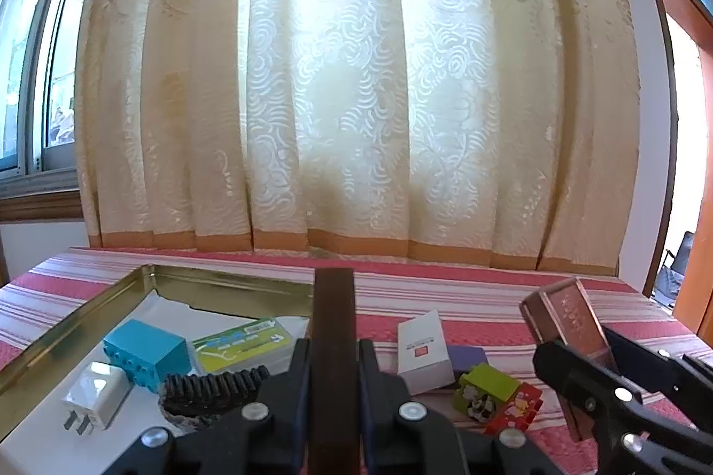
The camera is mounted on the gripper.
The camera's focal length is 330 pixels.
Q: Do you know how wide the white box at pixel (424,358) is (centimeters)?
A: ~3.9 centimeters
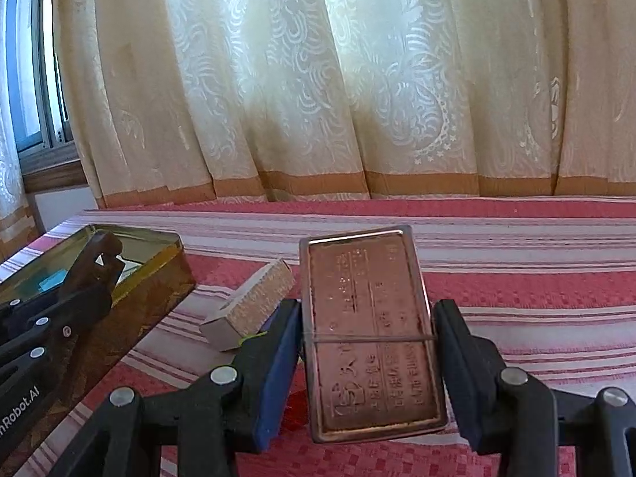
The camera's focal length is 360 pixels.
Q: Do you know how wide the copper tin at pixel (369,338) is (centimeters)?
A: ~4.0 centimeters
